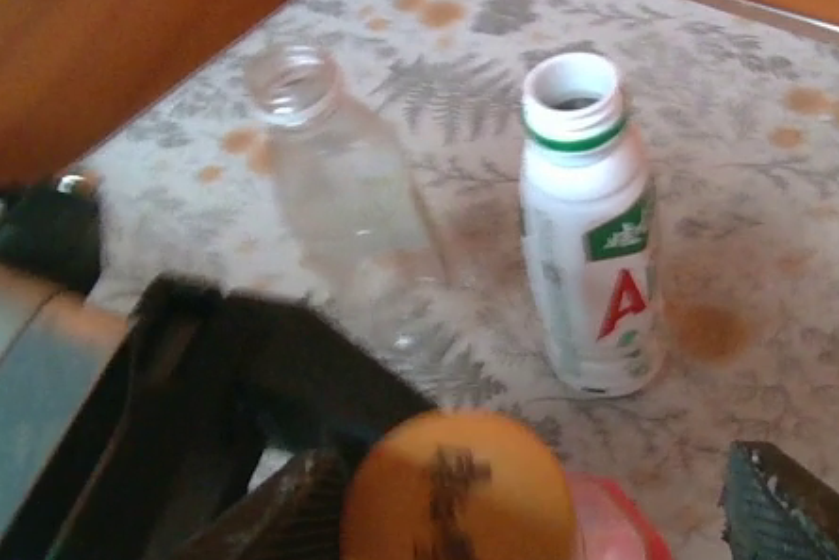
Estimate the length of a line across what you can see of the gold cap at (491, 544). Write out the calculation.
Real size ≈ 2.8 cm
Edges: (342, 544), (577, 544)
Size in the image = 577 - 342 = 235 px
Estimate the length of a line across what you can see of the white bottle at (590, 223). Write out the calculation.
Real size ≈ 5.4 cm
Edges: (525, 228), (655, 220)
Size in the image = sqrt((655 - 525)^2 + (228 - 220)^2) = 130 px
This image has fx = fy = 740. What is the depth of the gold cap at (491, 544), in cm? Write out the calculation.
Distance from the camera = focal length * real size / size in the image = 740 * 2.8 / 235 = 8.8 cm
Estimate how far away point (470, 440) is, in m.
0.09
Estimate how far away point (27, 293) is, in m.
0.08
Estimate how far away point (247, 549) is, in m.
0.07
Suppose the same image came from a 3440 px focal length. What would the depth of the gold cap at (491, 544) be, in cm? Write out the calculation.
Distance from the camera = focal length * real size / size in the image = 3440 * 2.8 / 235 = 41.0 cm
